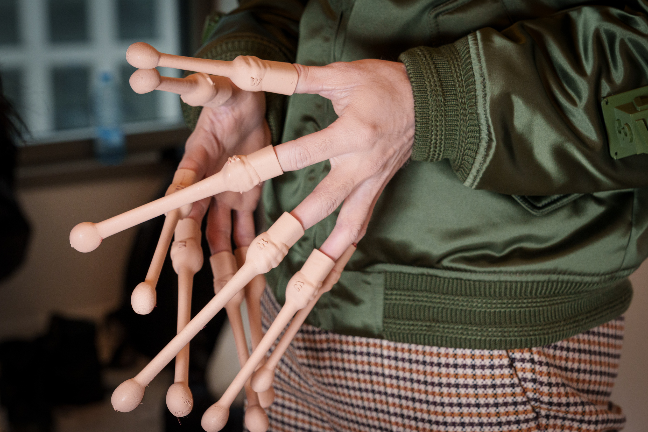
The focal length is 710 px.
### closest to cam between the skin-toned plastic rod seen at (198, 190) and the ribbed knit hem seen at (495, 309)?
The skin-toned plastic rod.

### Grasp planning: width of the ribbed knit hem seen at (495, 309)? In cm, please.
5.6cm.

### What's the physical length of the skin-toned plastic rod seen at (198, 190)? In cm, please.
13.8cm.

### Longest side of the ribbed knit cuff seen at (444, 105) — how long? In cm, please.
9.7cm.

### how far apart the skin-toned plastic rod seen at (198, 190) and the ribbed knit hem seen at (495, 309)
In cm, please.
28.0cm.

